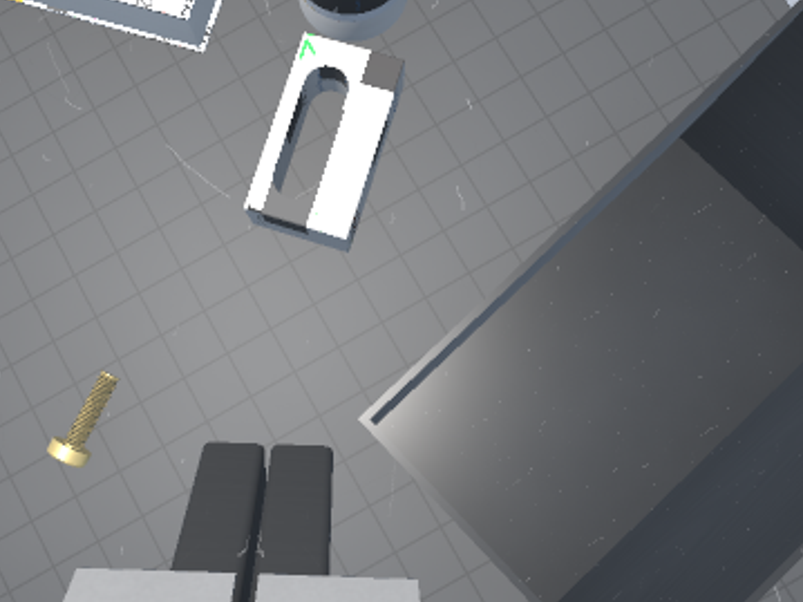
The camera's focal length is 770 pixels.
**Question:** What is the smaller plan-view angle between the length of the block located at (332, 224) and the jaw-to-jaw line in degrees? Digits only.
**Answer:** 74

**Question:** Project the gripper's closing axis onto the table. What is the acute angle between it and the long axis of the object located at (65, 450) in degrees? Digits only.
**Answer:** 65

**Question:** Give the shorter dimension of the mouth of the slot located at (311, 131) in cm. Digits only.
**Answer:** 1.7

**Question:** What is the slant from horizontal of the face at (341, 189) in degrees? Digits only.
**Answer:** 0

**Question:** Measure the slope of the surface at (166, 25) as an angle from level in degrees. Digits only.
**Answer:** 89

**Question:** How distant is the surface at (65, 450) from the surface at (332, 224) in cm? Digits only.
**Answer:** 12.7

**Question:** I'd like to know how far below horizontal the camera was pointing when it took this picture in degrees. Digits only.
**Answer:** 80

